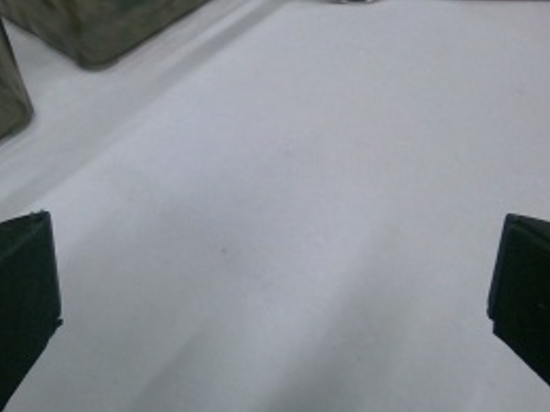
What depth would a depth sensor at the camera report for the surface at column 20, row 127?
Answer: roughly 172 millimeters
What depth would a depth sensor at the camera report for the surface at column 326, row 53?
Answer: roughly 225 millimeters
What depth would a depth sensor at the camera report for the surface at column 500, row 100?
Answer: roughly 221 millimeters
